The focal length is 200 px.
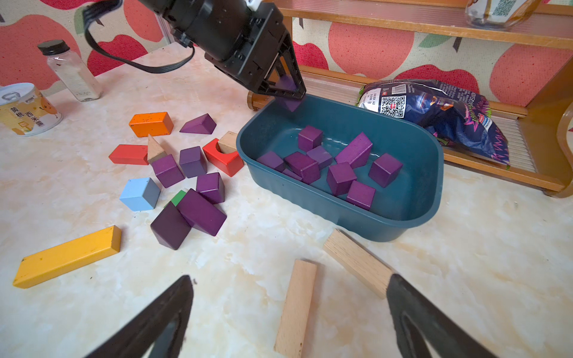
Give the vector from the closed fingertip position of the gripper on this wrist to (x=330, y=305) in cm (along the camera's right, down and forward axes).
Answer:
(4.3, 7.5, 10.8)

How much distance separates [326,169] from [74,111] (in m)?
0.549

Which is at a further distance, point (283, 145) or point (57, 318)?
point (283, 145)

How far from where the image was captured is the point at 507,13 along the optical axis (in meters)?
0.222

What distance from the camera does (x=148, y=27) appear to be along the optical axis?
656 millimetres

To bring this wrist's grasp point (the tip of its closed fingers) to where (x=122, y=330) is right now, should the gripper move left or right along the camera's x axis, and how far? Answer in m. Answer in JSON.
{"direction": "left", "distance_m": 0.054}

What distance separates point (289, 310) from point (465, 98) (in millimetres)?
423

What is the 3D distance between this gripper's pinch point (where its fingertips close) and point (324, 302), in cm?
13.7

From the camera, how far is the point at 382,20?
0.266m

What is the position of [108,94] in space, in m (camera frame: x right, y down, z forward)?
(-0.428, -0.172, 0.478)

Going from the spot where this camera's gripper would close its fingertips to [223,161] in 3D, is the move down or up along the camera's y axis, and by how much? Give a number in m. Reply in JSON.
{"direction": "up", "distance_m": 0.065}

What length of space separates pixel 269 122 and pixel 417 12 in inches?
10.44

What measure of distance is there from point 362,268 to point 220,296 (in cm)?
15.2

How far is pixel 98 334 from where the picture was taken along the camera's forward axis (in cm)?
19.2

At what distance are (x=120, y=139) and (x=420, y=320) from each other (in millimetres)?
482

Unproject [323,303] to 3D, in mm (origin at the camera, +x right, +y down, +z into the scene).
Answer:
(36, 125, 204)

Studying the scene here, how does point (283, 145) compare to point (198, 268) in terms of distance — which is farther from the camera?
point (283, 145)

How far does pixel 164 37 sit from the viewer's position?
706 millimetres

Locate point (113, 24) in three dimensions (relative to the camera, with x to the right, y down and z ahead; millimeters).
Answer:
(-505, -398, 579)

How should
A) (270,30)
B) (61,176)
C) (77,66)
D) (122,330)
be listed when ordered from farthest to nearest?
(77,66) → (61,176) → (270,30) → (122,330)

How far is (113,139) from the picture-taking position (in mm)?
374

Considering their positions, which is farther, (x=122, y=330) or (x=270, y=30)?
(x=270, y=30)

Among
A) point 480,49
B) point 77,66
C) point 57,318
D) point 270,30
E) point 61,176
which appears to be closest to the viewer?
point 270,30

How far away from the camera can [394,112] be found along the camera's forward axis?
294 millimetres

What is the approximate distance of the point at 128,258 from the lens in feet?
0.778

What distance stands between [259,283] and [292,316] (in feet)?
0.159

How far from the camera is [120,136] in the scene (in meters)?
0.379
